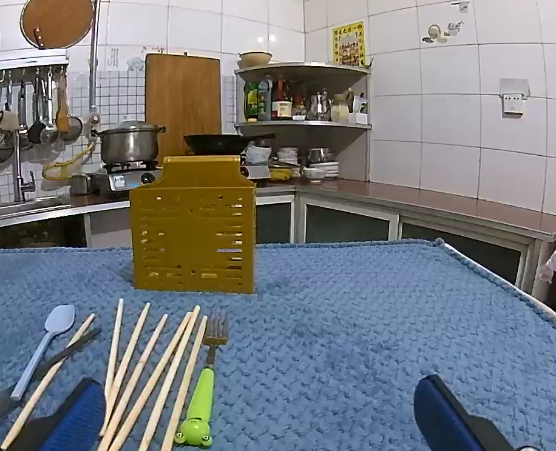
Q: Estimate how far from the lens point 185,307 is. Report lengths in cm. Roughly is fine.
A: 40
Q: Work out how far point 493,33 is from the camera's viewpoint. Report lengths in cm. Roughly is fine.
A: 135
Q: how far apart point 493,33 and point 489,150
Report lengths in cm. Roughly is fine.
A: 56
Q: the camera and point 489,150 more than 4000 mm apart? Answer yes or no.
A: No
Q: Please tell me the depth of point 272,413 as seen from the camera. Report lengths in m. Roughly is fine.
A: 0.24
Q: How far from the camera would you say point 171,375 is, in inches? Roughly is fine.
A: 11
